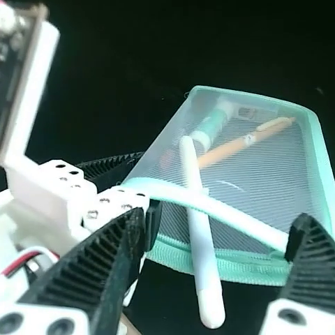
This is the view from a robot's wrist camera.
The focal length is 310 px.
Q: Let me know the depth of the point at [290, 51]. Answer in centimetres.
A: 35.1
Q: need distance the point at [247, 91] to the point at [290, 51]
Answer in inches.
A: 2.6
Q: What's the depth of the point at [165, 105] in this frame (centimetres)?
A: 35.8
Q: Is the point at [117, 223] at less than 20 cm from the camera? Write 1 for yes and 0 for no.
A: 1
